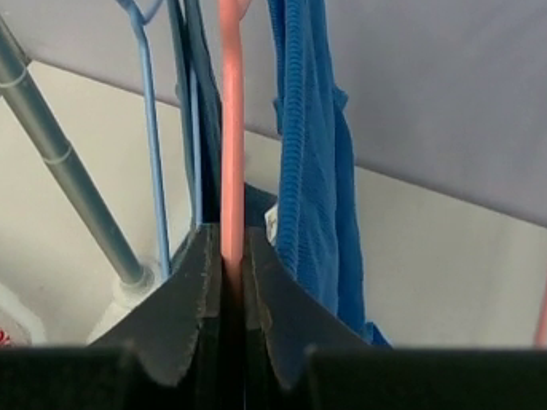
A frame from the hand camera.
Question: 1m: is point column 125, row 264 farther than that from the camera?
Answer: no

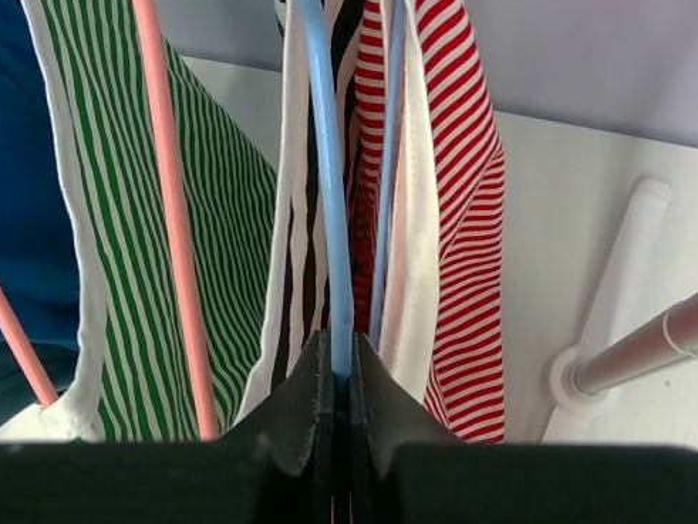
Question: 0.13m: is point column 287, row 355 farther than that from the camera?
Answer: yes

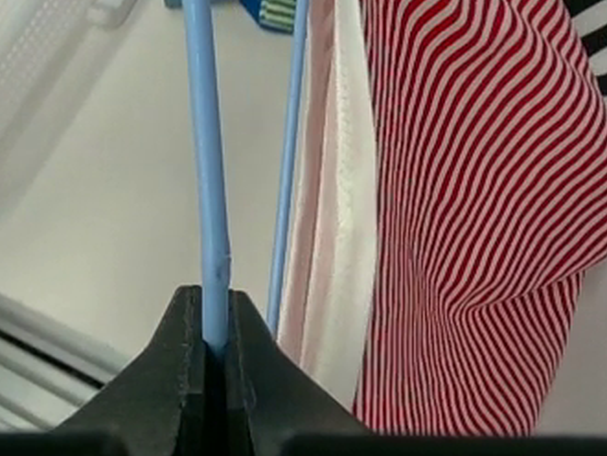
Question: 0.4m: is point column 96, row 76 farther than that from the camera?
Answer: yes

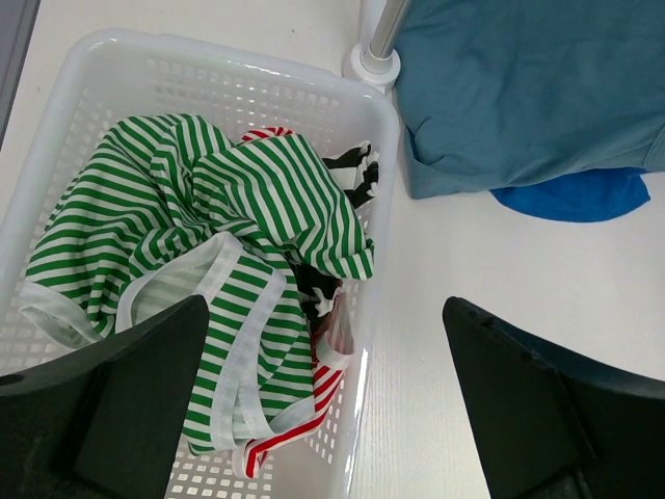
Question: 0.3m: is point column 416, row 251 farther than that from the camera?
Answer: yes

